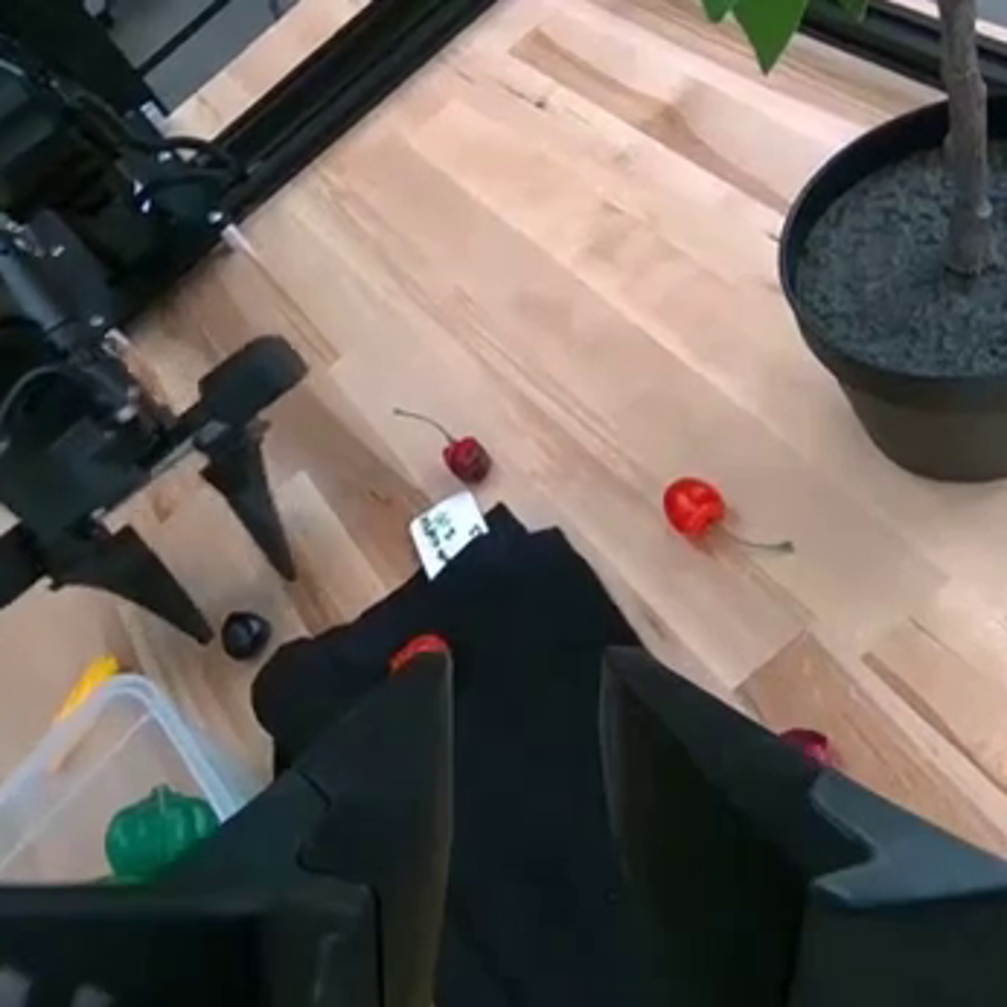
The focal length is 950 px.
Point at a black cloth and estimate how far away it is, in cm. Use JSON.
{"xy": [542, 979], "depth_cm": 34.3}
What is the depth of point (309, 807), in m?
0.068
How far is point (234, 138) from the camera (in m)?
0.684
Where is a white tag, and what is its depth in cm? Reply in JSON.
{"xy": [452, 525], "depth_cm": 45.9}
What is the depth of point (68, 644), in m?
0.538
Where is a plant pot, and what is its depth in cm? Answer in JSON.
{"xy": [964, 426], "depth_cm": 31.5}
